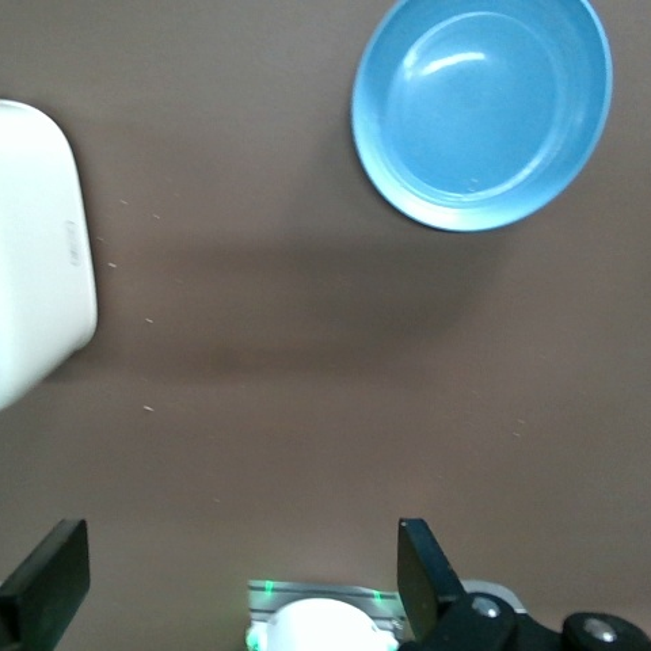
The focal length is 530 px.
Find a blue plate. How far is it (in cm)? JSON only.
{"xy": [483, 95], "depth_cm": 42.8}
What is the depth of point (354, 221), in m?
0.48
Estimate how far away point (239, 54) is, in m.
0.43
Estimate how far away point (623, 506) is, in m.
0.57
